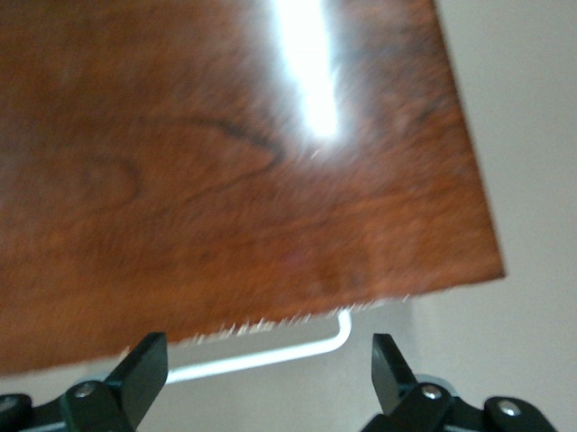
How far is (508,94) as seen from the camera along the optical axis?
423mm

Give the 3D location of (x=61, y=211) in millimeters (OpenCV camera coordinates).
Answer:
(-142, -5, 214)

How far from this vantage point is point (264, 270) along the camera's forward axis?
206 mm

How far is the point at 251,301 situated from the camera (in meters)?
0.205

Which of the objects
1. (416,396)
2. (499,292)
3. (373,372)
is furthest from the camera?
(499,292)

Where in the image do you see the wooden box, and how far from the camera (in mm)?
(235, 162), 212 mm

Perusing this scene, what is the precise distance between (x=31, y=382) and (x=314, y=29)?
49.5 centimetres

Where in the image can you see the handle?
(271, 354)

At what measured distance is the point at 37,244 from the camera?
0.213 m

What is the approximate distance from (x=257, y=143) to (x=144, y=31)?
4.14 inches

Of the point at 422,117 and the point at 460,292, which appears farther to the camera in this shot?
the point at 460,292

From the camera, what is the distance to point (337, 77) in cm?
21.4

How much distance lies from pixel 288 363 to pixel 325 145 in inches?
11.56

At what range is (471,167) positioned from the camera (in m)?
0.207

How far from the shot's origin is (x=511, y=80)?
42.4 centimetres

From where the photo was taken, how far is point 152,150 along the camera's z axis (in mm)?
215

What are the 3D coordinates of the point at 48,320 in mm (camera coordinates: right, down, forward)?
(-147, 61, 209)

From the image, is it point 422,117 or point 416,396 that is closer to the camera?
point 416,396

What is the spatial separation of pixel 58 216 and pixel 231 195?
109 millimetres
